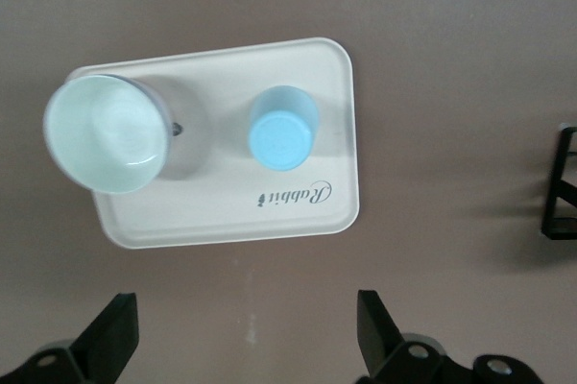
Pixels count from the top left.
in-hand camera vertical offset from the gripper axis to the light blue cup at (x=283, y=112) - up: 3.4 inches
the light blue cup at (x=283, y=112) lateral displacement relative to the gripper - right: 0.8 inches
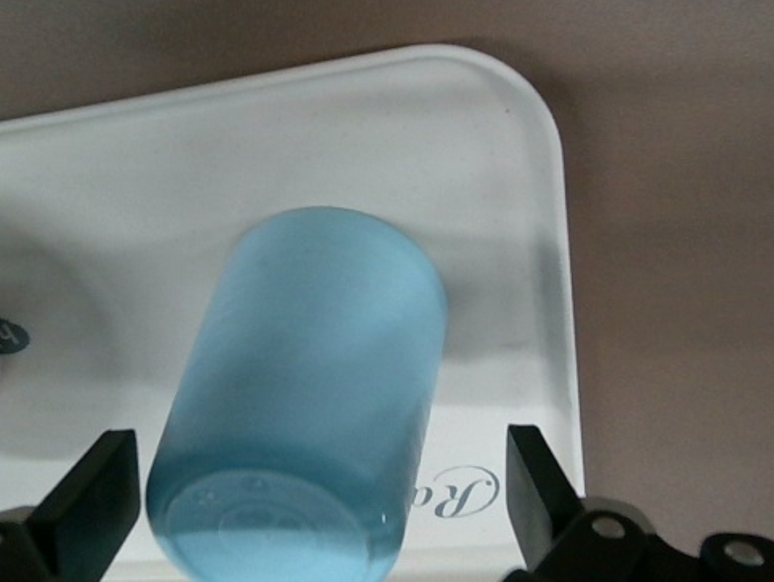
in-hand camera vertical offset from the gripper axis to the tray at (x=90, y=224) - up: 2.1 inches
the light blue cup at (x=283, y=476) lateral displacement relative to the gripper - left: 0.2 inches
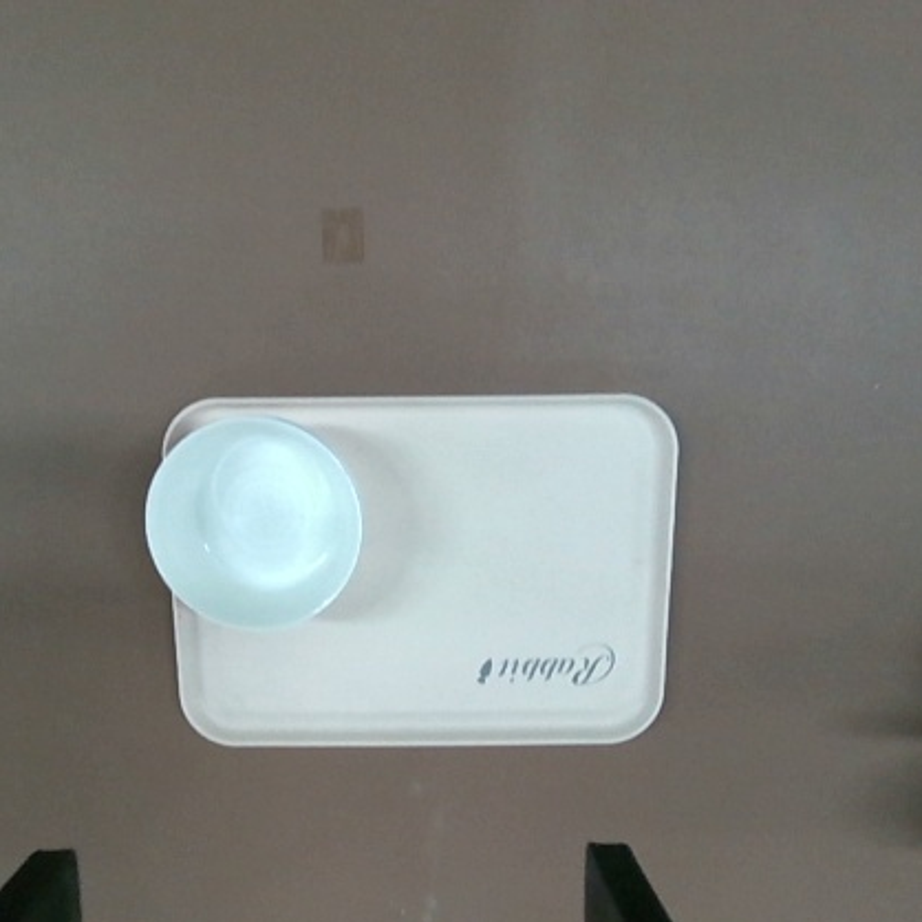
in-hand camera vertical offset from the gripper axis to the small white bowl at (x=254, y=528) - up: 1.5 inches
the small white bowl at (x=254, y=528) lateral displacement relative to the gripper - left: 2.8 inches
